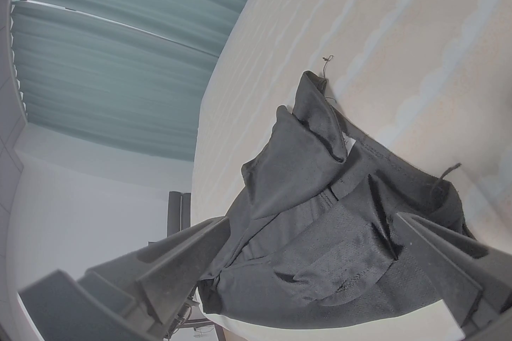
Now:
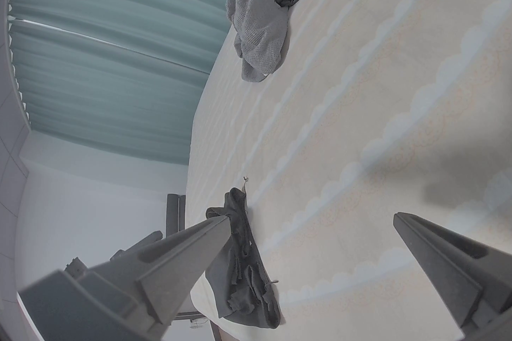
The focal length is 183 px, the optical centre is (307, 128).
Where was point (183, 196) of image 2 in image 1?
[186, 193]
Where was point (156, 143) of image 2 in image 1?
[159, 137]
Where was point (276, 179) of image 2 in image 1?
[402, 14]
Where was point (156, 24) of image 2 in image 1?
[167, 3]
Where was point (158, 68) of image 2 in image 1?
[165, 51]
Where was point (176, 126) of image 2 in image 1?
[181, 117]
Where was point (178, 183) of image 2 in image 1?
[181, 180]
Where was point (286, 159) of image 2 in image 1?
out of view
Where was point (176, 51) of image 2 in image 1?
[185, 32]
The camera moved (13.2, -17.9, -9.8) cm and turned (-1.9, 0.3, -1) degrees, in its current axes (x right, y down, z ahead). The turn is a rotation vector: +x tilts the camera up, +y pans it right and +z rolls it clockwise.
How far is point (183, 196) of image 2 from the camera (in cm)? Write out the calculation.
In image 1: (186, 193)
Lens distortion: too large to triangulate
Estimated depth ≈ 213.7 cm
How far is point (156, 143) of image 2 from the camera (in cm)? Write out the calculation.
In image 1: (159, 137)
Lens distortion: too large to triangulate
Estimated depth ≈ 192.9 cm
